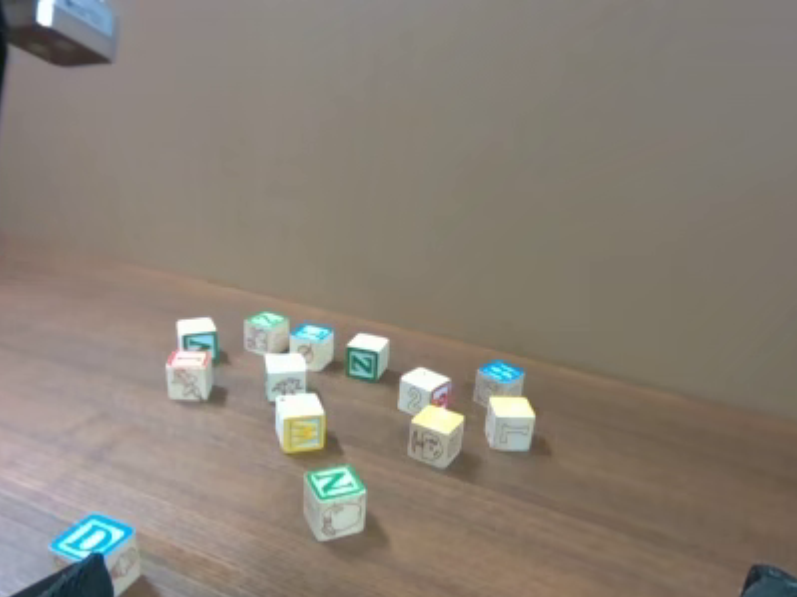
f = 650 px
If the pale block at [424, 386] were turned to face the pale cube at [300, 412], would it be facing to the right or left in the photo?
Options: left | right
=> left
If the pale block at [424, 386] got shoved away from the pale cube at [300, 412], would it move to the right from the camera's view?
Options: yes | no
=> yes
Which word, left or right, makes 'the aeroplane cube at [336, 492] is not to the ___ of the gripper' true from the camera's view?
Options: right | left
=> right
